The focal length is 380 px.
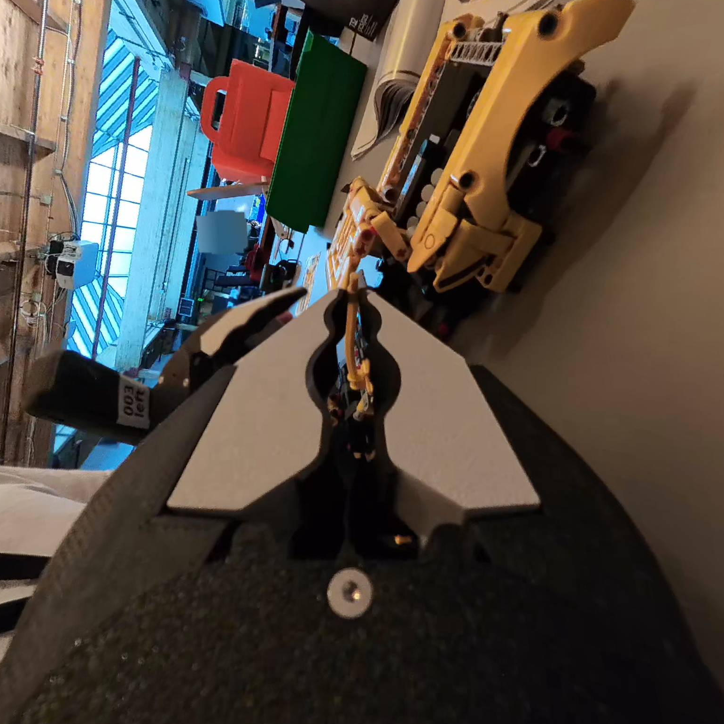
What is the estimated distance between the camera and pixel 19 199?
13.767 ft

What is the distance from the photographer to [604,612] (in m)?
0.05

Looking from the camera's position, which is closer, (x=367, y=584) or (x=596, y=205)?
(x=367, y=584)

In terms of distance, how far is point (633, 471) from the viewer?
110mm

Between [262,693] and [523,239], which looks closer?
[262,693]

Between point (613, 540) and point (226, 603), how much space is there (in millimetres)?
58

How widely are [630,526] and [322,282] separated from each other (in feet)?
1.73

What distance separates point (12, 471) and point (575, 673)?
506mm

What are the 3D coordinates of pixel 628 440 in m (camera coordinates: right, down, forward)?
(0.077, 0.022, 0.112)

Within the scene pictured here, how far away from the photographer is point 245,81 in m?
0.99

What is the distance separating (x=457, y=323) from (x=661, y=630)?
15.9 centimetres

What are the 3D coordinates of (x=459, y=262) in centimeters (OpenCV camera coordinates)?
(3.9, -4.1, 14.9)

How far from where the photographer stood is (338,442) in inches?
10.13

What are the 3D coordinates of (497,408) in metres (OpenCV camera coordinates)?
(0.030, 0.009, 0.084)

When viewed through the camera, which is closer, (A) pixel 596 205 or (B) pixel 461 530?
(B) pixel 461 530

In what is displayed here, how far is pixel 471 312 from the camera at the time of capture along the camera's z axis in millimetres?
193

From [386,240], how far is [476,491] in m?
0.12

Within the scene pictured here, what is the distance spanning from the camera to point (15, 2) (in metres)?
3.37

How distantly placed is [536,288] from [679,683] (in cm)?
13.2

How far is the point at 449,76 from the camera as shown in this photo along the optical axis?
15.9cm

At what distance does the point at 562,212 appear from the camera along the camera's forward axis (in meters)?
0.15
